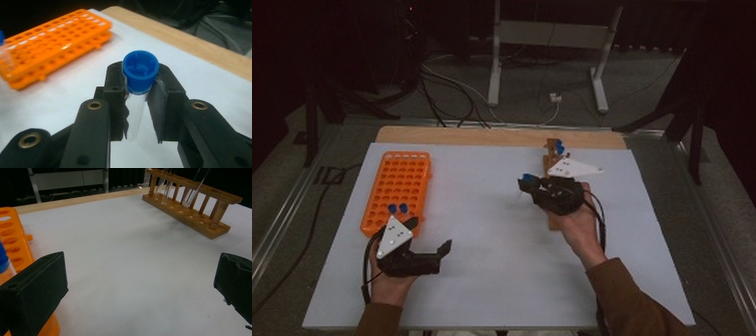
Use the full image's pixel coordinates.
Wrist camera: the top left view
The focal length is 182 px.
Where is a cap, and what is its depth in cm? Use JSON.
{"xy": [141, 70], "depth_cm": 9.1}
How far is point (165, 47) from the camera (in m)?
0.405
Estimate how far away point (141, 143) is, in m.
0.248
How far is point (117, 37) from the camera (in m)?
0.448
